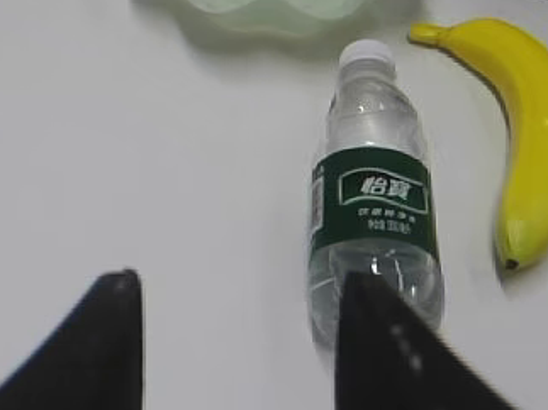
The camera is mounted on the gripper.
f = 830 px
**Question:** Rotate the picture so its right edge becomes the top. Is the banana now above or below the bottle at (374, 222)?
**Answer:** above

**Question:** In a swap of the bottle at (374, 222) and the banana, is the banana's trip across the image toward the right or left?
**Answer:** left

